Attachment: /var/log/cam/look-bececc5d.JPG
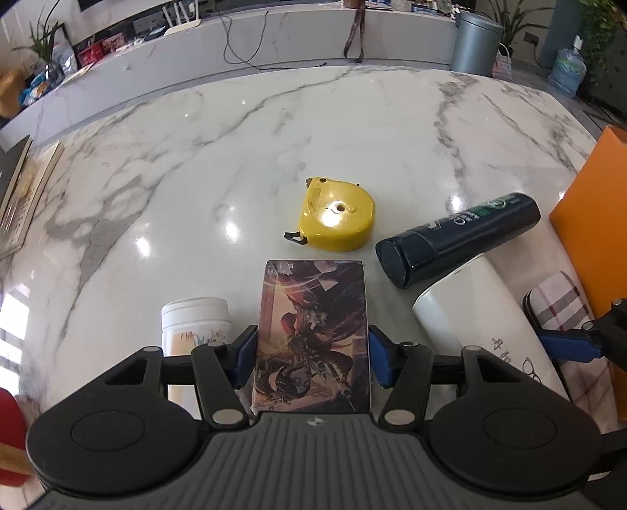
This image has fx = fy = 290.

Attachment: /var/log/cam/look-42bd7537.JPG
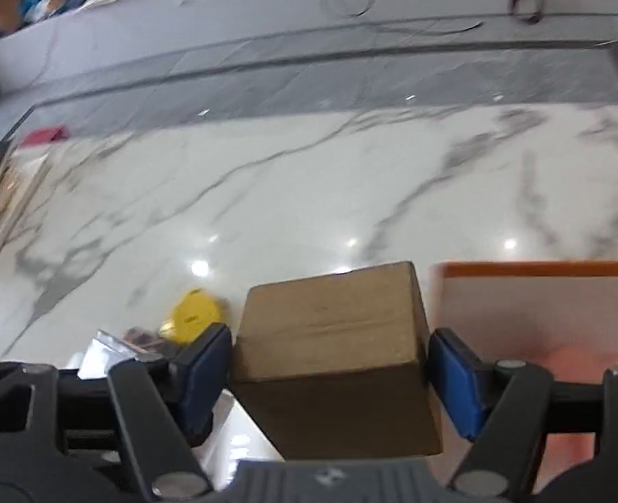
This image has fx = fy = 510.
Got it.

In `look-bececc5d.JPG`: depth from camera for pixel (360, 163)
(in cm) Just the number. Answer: 24.0
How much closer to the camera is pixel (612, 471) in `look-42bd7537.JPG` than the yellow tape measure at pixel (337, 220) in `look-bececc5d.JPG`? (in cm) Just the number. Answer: 12.4
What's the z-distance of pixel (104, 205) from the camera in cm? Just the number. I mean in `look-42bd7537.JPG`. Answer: 59.7
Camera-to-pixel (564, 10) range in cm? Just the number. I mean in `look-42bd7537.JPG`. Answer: 136.7
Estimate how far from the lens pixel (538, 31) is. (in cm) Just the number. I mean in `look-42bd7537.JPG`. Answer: 134.4
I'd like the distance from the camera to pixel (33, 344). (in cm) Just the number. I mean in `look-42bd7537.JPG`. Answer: 47.2
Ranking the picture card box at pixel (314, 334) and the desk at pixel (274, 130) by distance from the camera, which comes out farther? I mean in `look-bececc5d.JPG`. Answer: desk
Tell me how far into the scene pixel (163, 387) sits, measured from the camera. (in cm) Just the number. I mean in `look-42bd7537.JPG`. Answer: 10.7
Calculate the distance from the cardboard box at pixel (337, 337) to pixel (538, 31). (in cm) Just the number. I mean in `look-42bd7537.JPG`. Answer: 154.4
